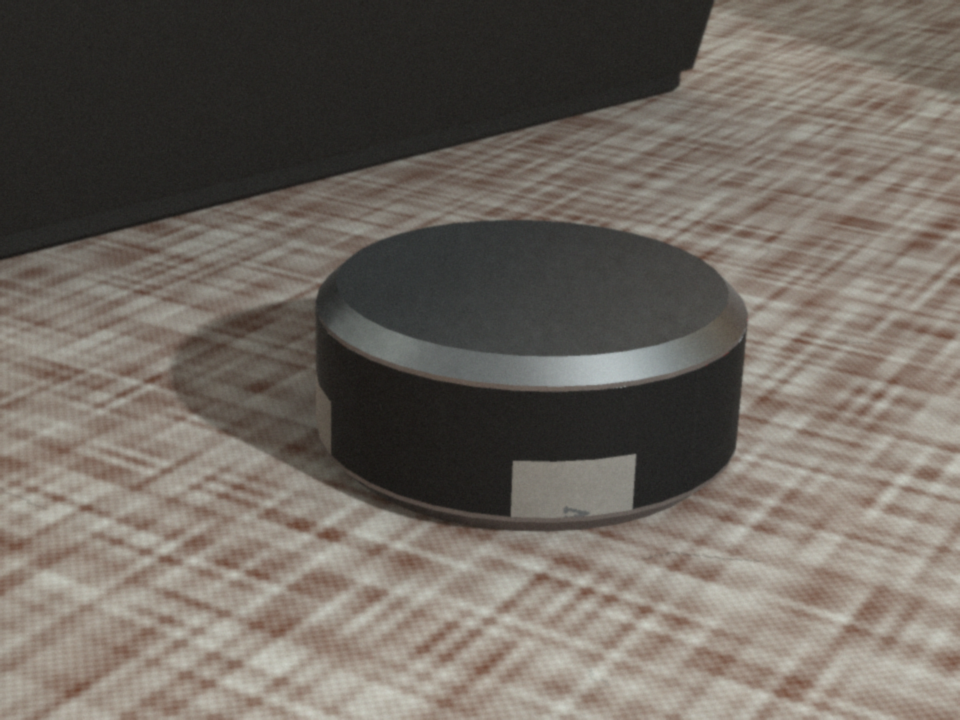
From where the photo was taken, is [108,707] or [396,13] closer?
[108,707]

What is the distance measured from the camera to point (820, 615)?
0.31 m

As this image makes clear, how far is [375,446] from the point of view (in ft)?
1.09

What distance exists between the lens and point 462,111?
559 mm

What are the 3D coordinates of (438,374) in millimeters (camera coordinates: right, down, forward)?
(-7, 3, 319)

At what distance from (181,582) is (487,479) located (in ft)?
0.19

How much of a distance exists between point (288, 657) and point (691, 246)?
22.7 centimetres

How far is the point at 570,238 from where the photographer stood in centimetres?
37.8

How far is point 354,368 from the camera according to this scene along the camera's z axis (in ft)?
1.09

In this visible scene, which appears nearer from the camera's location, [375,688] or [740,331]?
[375,688]

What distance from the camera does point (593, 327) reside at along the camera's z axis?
332 mm

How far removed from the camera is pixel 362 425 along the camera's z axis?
334 millimetres

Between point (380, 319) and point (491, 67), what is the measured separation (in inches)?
9.45

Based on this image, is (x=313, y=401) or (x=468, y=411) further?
(x=313, y=401)

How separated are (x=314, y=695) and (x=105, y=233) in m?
0.23

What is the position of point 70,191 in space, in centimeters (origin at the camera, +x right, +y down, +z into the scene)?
(-10.5, -4.3, 46.2)

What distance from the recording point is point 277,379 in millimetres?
393

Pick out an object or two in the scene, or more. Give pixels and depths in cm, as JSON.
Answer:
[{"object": "can", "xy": [529, 373], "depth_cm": 31.7}]
